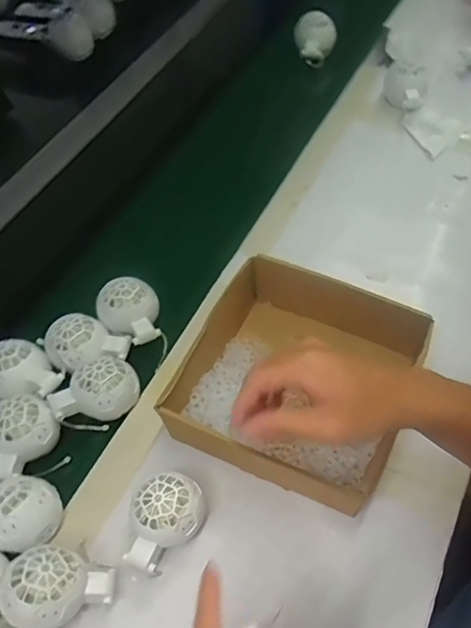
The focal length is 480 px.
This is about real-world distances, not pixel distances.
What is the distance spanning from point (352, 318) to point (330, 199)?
20.1 centimetres

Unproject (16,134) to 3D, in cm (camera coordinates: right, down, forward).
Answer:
(-32.7, -26.3, 84.6)

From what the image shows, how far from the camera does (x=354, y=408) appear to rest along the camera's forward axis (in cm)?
31.8

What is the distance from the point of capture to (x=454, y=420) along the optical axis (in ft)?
1.100

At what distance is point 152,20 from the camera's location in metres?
1.041

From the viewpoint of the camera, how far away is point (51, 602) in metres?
0.354

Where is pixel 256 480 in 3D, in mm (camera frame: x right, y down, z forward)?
(21, 164, 451)

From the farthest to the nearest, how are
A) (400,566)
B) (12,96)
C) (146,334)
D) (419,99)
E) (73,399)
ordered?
(12,96) → (419,99) → (146,334) → (73,399) → (400,566)

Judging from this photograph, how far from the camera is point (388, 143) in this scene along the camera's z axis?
0.710m

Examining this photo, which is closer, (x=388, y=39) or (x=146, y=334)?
(x=146, y=334)

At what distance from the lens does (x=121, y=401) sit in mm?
482

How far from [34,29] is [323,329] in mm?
701

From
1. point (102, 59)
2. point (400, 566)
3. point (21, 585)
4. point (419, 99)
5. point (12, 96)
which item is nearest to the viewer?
point (21, 585)

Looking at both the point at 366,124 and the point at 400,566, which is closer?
the point at 400,566

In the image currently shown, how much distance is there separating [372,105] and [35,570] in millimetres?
719

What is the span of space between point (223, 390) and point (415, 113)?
0.512m

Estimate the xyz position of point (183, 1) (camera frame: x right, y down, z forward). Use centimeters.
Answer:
(-8.9, -58.7, 105.9)

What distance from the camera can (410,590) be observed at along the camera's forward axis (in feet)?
1.331

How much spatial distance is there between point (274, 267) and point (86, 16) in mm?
634

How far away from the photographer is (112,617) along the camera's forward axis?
382 mm

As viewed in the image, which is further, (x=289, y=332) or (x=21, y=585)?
(x=289, y=332)

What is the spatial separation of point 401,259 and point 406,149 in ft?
0.668

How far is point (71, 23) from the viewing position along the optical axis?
841 millimetres
